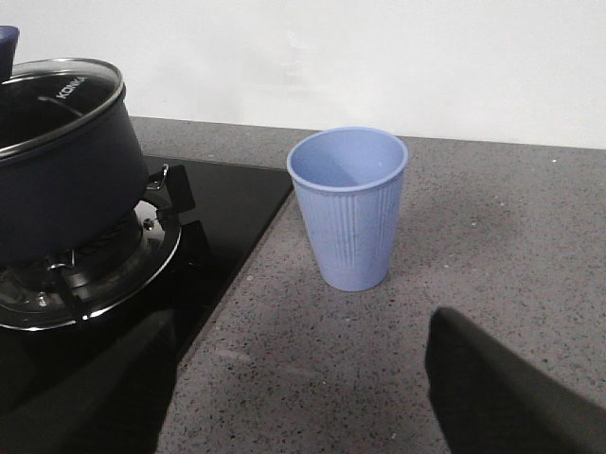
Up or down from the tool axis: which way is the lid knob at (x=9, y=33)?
up
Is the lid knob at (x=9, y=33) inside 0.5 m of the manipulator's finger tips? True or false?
true
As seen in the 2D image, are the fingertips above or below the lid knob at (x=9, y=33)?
below
